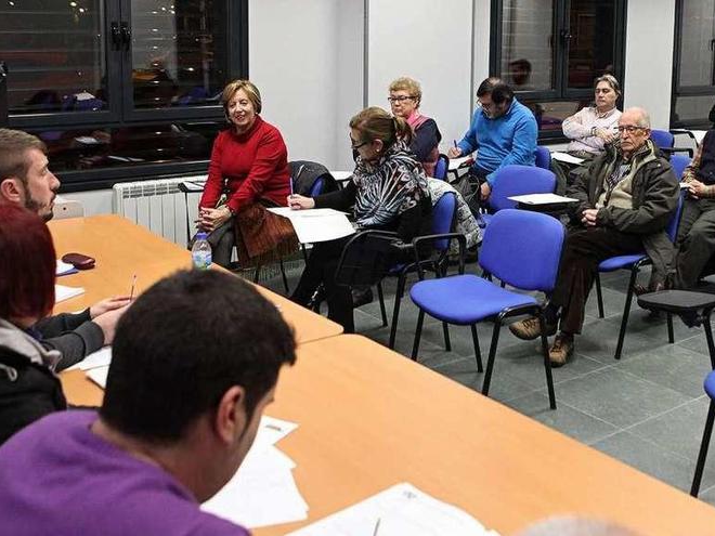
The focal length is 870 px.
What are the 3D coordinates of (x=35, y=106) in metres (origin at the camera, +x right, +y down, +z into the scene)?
(-2.01, -1.01, 5.36)

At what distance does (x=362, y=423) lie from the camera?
2053 mm

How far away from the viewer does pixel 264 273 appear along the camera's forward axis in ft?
19.6

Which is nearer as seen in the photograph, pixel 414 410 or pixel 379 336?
pixel 414 410

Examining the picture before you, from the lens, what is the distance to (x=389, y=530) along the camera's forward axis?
1597 millimetres

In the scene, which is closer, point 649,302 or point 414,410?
point 414,410

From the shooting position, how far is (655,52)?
344 inches

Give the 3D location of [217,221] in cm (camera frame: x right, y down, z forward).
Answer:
(-81, -27, 502)

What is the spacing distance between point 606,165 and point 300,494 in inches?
147

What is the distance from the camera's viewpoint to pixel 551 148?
8020mm

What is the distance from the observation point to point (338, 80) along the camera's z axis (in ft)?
21.4

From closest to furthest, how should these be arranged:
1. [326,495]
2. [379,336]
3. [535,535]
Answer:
1. [535,535]
2. [326,495]
3. [379,336]

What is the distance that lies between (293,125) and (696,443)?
3791 millimetres

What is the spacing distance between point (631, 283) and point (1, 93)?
11.3 feet

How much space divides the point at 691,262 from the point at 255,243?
255 centimetres

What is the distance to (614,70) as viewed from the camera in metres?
8.47

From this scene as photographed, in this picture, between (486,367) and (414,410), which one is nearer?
(414,410)

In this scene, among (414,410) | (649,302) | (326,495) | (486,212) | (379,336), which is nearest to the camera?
(326,495)

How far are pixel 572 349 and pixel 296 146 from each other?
9.11 ft

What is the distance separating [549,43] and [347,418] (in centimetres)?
671

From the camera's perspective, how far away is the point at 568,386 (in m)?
4.18

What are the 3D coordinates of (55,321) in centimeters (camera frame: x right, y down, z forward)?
(-90, 16, 256)

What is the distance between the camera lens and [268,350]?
1067mm
